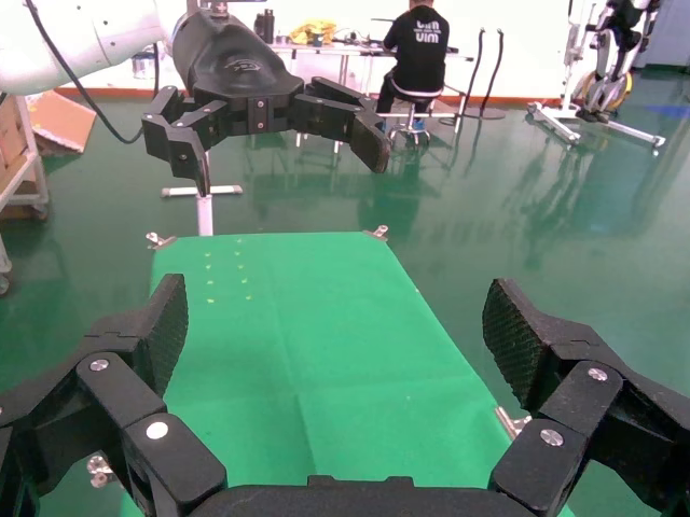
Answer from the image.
the spot at (x=136, y=93) vs the spot at (x=273, y=278), which is further away
Reply in plain English.
Answer: I'd go with the spot at (x=136, y=93).
the spot at (x=188, y=475) vs the spot at (x=322, y=388), which is further away
Reply in plain English.
Answer: I'd go with the spot at (x=322, y=388).
the spot at (x=360, y=439) vs the spot at (x=204, y=343), which is further away
Reply in plain English.
Answer: I'd go with the spot at (x=204, y=343).
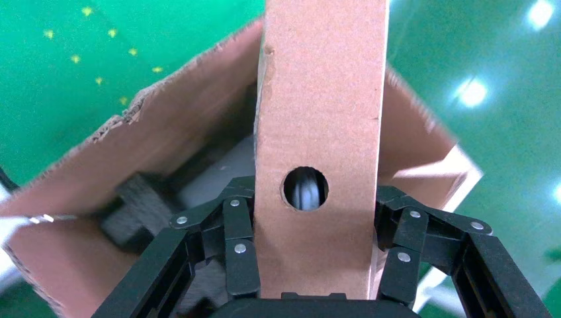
the spot at (x=186, y=144) vs the spot at (x=503, y=180), which is further away
Reply in plain English.
Answer: I'd go with the spot at (x=503, y=180).
the spot at (x=71, y=239) vs the spot at (x=328, y=280), which is further away
Reply in plain English.
Answer: I'd go with the spot at (x=71, y=239).
the spot at (x=40, y=156) vs the spot at (x=200, y=75), which is further away
Reply in plain English.
Answer: I'd go with the spot at (x=40, y=156).
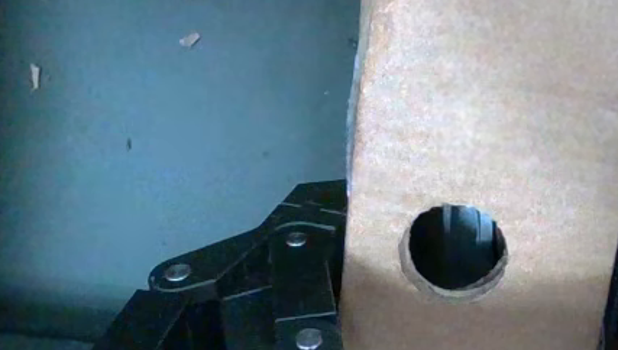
the spot at (x=90, y=313) vs the spot at (x=500, y=80), which is further away
Reply in plain English.
Answer: I'd go with the spot at (x=90, y=313).
the spot at (x=282, y=246) vs the spot at (x=6, y=188), which is further away
Reply in plain English.
Answer: I'd go with the spot at (x=6, y=188).
the spot at (x=170, y=62) vs the spot at (x=559, y=226), which is further away
Reply in plain English.
Answer: I'd go with the spot at (x=170, y=62).
